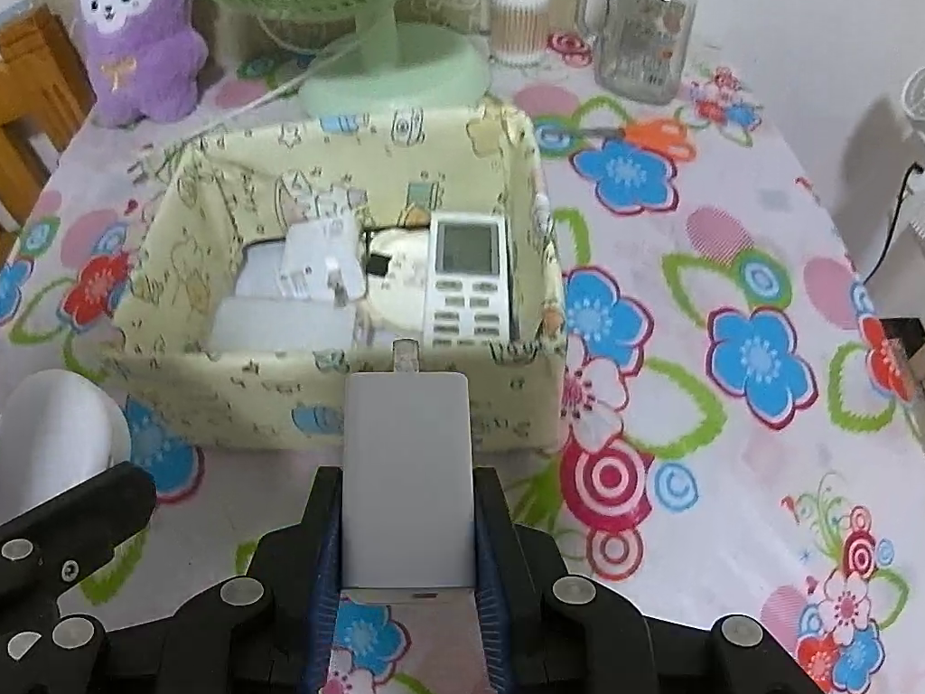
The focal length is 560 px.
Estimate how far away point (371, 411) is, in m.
0.11
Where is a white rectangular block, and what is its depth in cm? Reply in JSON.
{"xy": [406, 477], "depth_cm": 10.4}
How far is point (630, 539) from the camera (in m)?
0.25
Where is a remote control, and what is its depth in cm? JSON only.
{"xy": [469, 278], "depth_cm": 29.3}
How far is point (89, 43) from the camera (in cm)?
41.7
